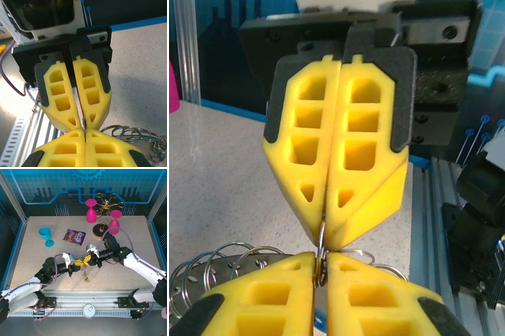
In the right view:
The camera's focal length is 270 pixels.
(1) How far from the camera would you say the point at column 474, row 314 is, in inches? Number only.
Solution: 13.5
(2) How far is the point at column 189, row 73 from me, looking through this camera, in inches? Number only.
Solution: 30.1
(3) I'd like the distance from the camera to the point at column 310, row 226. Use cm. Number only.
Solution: 8.5
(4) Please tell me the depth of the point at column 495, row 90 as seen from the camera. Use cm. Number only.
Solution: 62.4
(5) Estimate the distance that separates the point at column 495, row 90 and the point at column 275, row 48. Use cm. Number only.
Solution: 63.9
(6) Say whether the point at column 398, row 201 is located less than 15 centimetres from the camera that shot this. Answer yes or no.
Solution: Yes.
